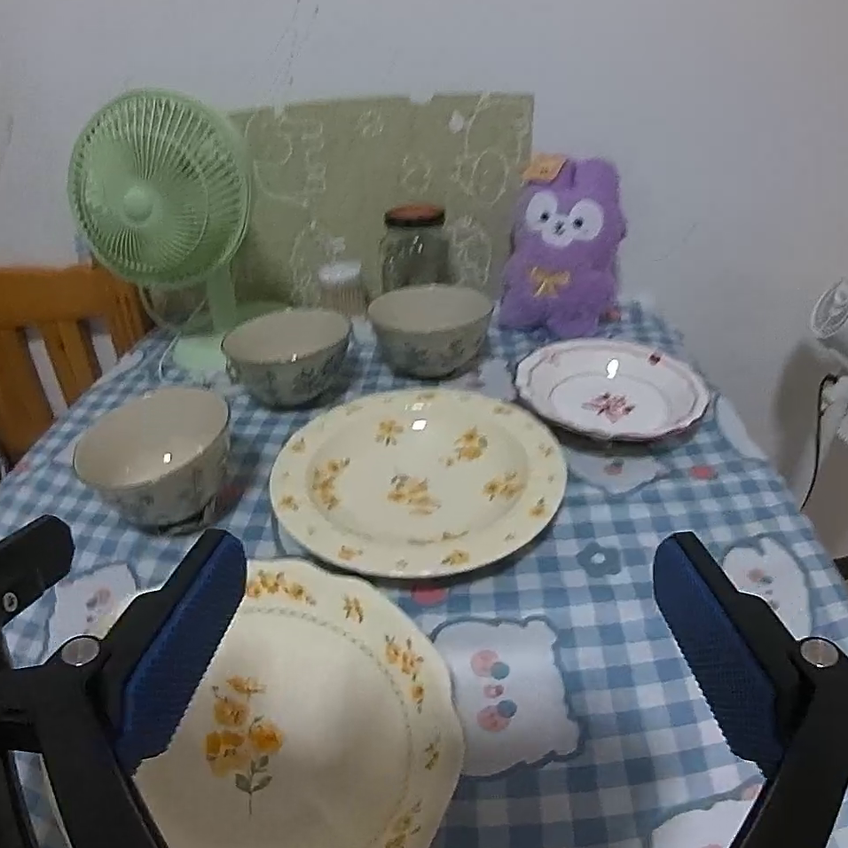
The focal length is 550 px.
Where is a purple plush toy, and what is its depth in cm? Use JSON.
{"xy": [569, 227], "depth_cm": 59.3}
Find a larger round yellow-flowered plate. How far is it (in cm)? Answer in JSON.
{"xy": [406, 483], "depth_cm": 40.6}
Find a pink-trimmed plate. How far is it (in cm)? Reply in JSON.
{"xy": [613, 391], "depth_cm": 51.3}
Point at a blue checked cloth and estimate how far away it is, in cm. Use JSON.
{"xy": [553, 840], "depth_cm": 18.0}
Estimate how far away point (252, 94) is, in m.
0.601
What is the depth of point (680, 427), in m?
0.408
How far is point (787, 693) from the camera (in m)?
0.059
